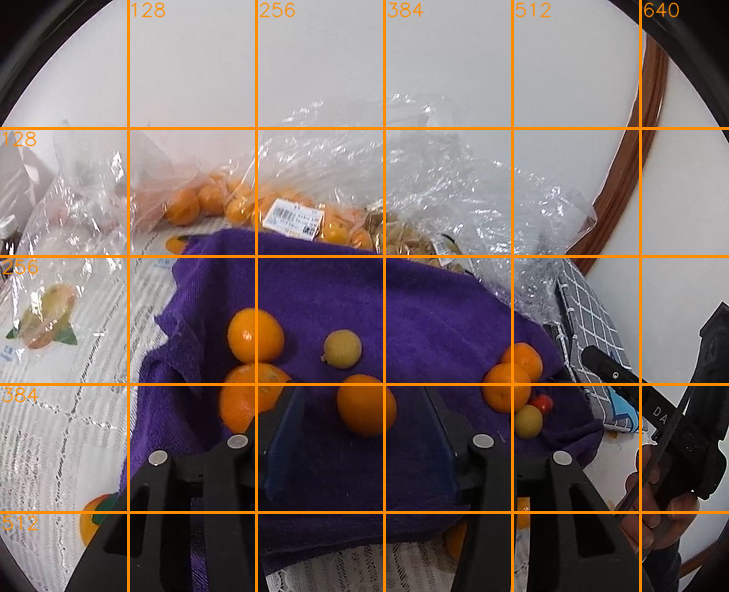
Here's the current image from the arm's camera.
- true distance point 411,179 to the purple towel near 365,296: 177 mm
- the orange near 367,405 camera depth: 141 mm
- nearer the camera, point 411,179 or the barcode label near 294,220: The barcode label near 294,220
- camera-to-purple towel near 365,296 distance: 249 mm
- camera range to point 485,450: 69 mm
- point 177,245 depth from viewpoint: 218 mm
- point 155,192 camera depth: 192 mm
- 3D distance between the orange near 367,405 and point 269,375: 52 mm
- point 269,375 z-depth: 128 mm
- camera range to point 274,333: 154 mm
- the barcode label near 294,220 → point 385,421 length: 219 mm
